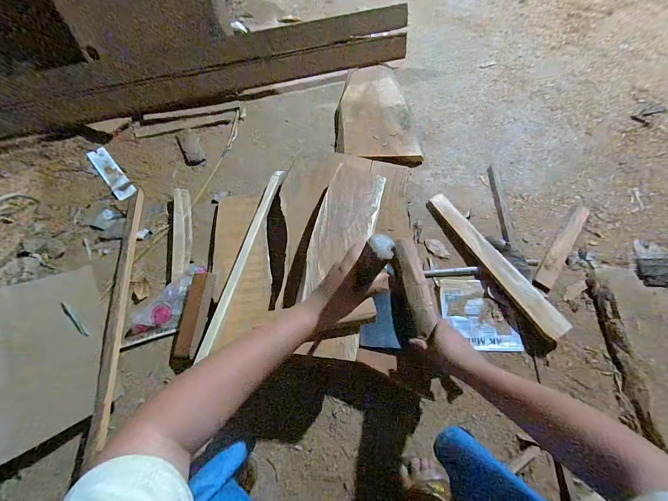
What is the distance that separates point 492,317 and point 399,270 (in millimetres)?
256

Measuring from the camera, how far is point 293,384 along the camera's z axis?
61.7 centimetres

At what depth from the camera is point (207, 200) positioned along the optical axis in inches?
32.13

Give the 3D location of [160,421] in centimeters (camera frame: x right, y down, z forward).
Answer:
(-15.9, 15.7, 26.7)

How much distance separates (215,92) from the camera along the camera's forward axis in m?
1.002

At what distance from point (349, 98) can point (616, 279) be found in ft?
2.917

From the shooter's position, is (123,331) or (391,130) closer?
(123,331)

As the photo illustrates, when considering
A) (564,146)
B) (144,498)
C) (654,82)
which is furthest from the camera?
(654,82)

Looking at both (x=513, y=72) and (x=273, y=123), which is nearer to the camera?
(x=273, y=123)

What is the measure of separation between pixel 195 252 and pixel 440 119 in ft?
2.859

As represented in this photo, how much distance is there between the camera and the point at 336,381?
61.5 cm

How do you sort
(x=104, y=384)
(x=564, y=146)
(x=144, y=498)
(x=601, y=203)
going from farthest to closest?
1. (x=564, y=146)
2. (x=601, y=203)
3. (x=104, y=384)
4. (x=144, y=498)

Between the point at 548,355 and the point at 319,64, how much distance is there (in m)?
1.113

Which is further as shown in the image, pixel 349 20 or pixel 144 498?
pixel 349 20

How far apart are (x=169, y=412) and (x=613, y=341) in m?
0.851

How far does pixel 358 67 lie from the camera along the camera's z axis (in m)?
1.079

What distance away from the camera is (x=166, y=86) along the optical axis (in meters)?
0.953

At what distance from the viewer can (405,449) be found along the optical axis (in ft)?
1.894

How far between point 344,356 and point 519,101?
1072mm

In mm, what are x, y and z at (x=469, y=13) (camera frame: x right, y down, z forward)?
(602, -1055, 1294)

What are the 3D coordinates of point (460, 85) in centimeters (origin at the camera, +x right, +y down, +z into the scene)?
(46.0, -60.0, 105.7)

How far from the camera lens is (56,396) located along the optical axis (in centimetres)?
62.1

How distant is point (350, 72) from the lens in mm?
1070
